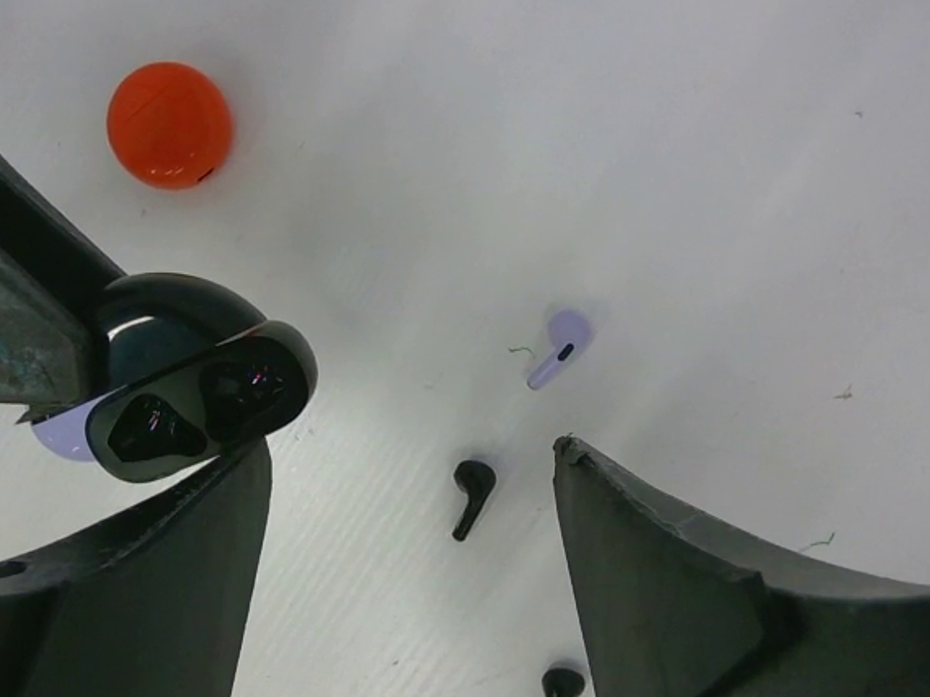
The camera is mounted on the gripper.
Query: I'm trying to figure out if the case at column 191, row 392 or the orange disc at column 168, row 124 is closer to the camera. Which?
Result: the case
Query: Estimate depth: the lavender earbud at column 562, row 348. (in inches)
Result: roughly 9.5 in
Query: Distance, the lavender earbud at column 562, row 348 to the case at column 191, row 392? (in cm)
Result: roughly 15.9 cm
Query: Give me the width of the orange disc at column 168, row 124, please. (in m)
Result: roughly 0.049 m
